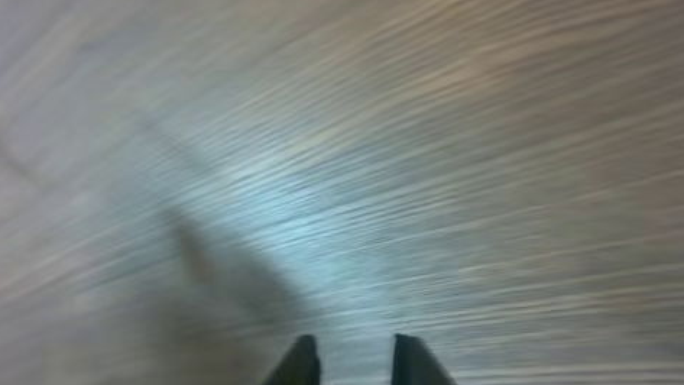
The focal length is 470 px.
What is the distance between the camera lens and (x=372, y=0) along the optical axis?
174 mm

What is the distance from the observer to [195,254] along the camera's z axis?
224 mm

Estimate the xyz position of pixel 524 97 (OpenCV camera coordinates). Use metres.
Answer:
(0.057, -0.030, 0.143)

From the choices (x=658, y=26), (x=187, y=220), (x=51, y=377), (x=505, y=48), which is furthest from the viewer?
(x=51, y=377)

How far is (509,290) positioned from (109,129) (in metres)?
0.23

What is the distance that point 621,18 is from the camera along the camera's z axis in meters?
0.13

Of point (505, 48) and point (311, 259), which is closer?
point (505, 48)

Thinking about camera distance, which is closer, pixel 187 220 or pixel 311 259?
pixel 311 259

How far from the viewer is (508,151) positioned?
146 mm

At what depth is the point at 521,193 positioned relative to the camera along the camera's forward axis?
144 millimetres

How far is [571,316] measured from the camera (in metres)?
0.14

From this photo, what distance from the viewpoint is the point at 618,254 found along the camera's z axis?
0.423 ft

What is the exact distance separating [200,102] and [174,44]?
37 millimetres

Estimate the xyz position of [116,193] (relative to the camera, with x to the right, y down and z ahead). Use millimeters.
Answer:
(-122, 0, 260)

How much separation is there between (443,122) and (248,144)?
0.295 ft

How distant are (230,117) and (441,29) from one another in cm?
10.3

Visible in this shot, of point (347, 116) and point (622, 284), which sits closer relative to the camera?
point (622, 284)

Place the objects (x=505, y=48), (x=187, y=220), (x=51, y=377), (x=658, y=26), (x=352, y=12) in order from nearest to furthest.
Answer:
(x=658, y=26)
(x=505, y=48)
(x=352, y=12)
(x=187, y=220)
(x=51, y=377)

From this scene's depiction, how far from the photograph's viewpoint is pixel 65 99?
11.43 inches

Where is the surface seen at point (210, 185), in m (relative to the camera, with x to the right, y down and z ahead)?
(-0.060, -0.003, 0.219)

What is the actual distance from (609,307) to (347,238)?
8.9 cm

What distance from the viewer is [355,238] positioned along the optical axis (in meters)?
0.18

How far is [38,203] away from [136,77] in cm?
12.2
